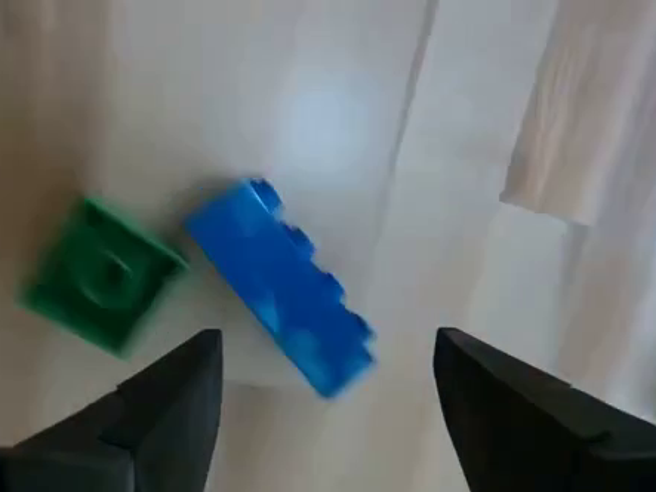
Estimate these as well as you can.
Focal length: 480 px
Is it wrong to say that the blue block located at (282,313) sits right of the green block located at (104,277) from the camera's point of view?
no
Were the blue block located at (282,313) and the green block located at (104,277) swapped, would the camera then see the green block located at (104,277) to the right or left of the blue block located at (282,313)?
right
